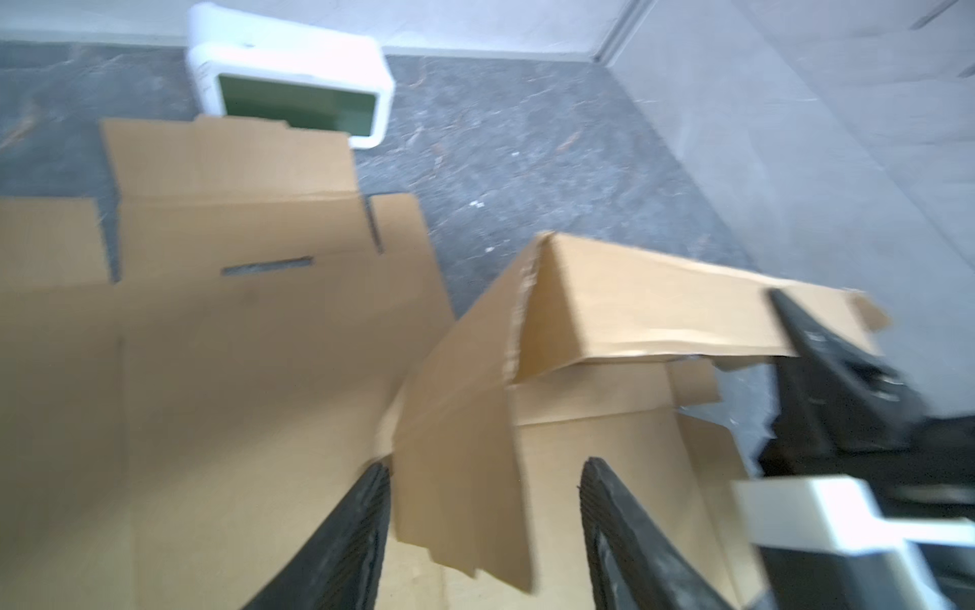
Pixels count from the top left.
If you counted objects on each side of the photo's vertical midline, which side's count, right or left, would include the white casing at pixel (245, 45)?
left
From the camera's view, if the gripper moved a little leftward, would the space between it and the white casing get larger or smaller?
smaller
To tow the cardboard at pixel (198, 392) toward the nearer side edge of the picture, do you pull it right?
no
